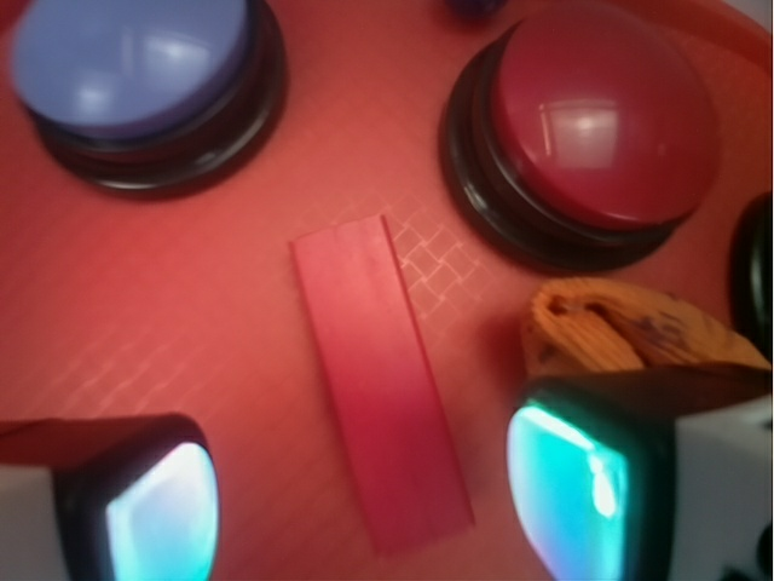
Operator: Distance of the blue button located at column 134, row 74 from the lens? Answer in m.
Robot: Approximately 0.100 meters.
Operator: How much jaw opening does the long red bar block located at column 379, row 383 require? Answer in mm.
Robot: 28 millimeters or so.
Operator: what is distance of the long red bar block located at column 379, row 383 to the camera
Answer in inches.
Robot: Roughly 4.4 inches from the viewpoint.
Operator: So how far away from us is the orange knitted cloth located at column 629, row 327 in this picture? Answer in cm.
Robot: That's 8.9 centimeters.
